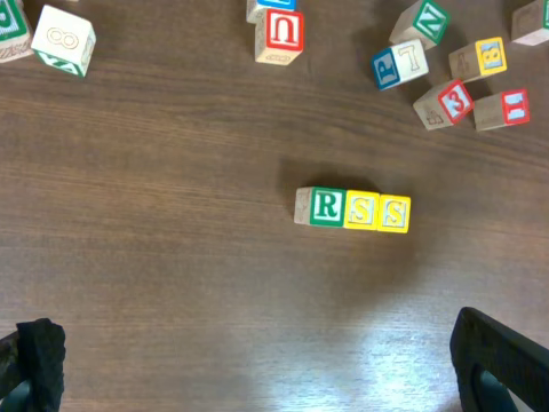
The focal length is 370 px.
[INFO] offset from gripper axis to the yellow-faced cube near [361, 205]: 9 cm to the right, 6 cm down
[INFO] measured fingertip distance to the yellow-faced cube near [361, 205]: 23 cm
